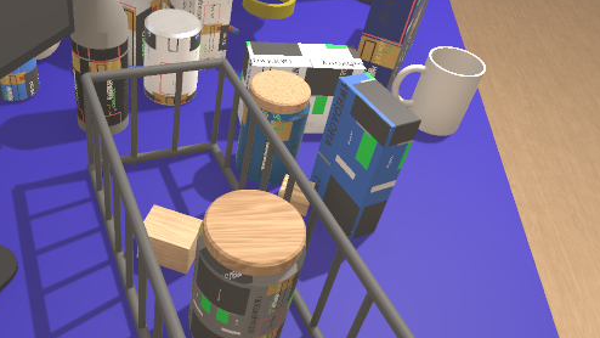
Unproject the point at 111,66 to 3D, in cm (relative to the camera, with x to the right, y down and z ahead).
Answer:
(-21.8, -11.9, 63.8)

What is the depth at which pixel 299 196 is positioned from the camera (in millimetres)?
650

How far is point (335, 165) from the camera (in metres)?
0.635

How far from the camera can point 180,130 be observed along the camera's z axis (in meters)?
0.735

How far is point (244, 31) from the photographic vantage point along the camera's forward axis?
96.2 centimetres

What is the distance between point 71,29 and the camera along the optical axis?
1.951 feet

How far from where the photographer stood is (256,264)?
41.8 cm

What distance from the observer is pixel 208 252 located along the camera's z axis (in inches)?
17.16

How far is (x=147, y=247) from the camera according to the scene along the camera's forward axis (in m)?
0.417

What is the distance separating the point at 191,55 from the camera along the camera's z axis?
731 millimetres
